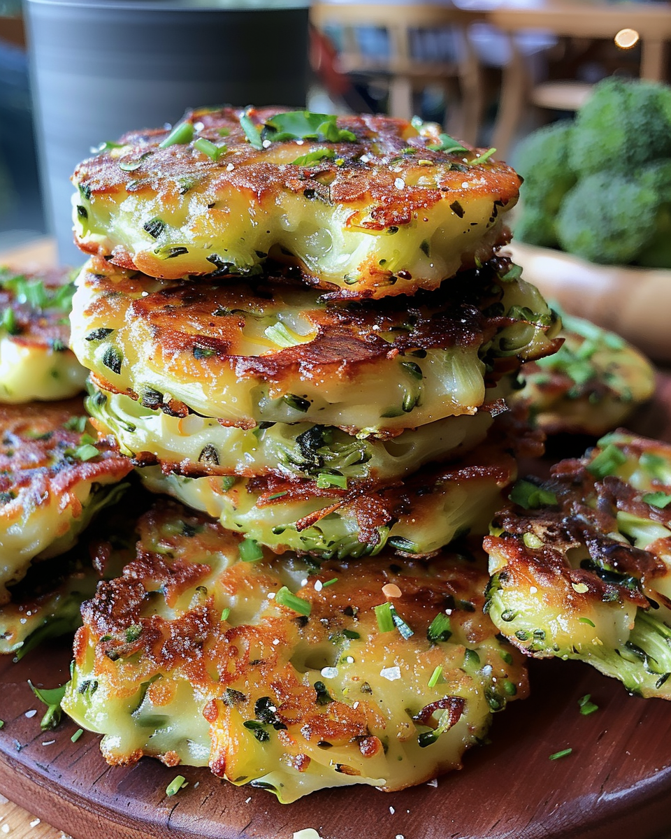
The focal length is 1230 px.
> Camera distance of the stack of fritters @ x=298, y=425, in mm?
About 207mm.
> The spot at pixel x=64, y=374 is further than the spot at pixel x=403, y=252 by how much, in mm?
About 49mm.
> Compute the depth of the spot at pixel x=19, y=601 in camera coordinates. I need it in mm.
About 218mm.
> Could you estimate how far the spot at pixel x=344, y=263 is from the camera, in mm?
About 203mm.
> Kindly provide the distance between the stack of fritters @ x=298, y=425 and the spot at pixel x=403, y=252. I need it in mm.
About 34mm.
